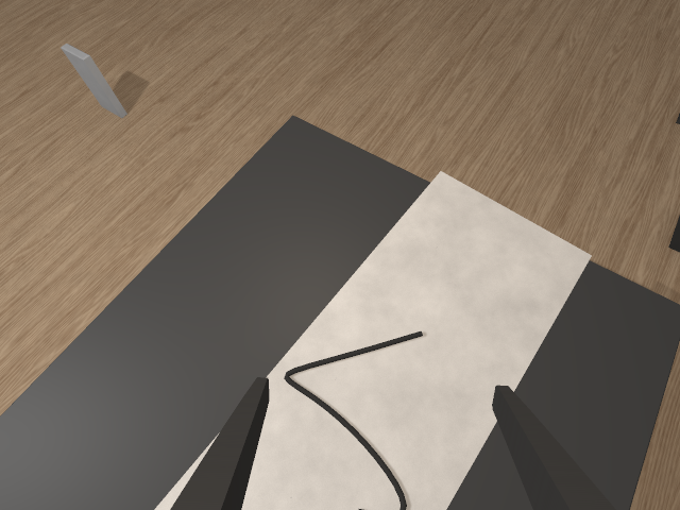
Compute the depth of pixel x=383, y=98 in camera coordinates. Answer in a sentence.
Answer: Pixel x=383, y=98 is at a depth of 172.3 centimeters.
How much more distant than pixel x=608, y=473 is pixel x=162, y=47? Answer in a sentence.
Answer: Subtracting the depth of pixel x=608, y=473 from that of pixel x=162, y=47 gives 154.0 centimeters.
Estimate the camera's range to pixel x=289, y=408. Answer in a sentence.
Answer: Pixel x=289, y=408 has a depth from the camera of 40.2 centimeters.
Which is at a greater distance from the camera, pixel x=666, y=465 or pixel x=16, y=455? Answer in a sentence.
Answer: Out of pixel x=666, y=465 and pixel x=16, y=455, the one further from the camera is pixel x=666, y=465.
